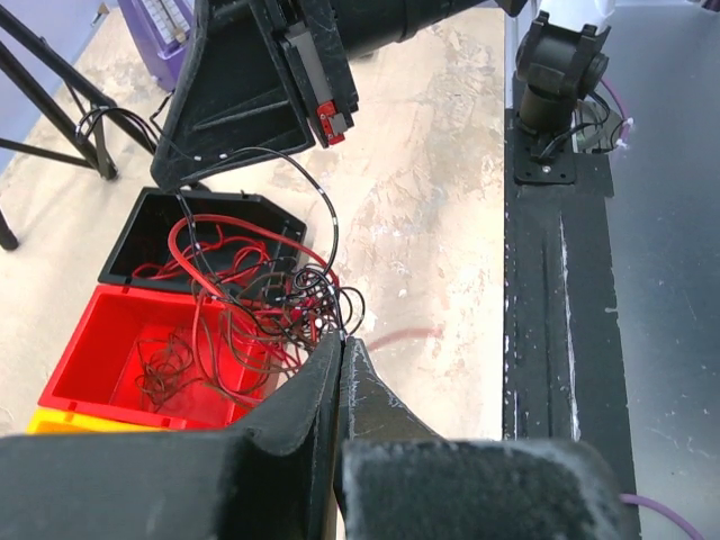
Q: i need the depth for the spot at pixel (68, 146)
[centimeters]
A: roughly 63.9 centimeters
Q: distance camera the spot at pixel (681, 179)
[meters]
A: roughly 0.506 meters
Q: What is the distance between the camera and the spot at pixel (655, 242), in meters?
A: roughly 0.473 meters
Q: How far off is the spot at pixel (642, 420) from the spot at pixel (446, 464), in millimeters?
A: roughly 452 millimeters
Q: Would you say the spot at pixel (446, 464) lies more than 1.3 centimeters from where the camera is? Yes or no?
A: yes
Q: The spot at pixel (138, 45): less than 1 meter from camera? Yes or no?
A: yes
